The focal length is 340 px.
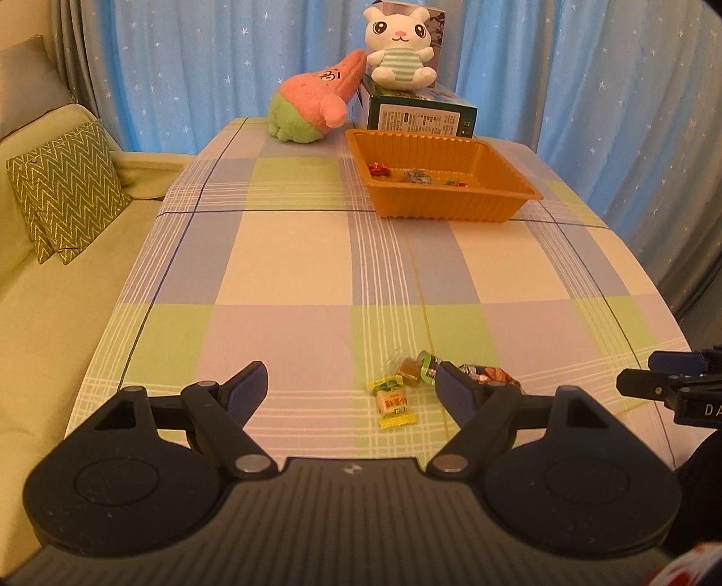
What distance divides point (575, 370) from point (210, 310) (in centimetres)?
40.5

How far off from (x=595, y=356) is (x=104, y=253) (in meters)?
1.219

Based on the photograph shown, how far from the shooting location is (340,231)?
0.442m

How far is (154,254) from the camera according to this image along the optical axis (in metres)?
0.383

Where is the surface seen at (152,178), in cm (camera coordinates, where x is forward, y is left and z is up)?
(102.4, 72.5, 39.1)

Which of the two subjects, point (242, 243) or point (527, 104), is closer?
point (242, 243)

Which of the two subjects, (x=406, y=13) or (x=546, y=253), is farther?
(x=406, y=13)

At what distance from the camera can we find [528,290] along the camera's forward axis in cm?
39.2

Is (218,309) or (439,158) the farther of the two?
(439,158)

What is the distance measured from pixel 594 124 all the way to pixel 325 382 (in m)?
1.023

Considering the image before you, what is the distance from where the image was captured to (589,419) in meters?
0.069

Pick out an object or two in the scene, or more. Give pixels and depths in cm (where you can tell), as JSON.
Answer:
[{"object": "green box", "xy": [419, 115], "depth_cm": 54.7}, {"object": "green-and-red packet", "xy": [489, 375]}, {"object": "orange tray", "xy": [451, 211], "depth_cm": 45.6}, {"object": "pink plush", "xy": [315, 104], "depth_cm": 56.9}, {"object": "zigzag cushion", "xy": [67, 189]}, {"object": "yellow candy", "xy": [395, 405], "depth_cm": 26.5}]

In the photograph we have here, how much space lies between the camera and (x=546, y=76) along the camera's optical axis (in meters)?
0.637

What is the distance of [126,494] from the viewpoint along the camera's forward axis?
42 mm

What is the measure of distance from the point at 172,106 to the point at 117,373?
1.135m

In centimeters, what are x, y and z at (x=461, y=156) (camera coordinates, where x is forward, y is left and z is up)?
(57.6, -20.6, 24.3)

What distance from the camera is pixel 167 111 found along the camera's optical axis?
1.006 m

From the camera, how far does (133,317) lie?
31.4cm
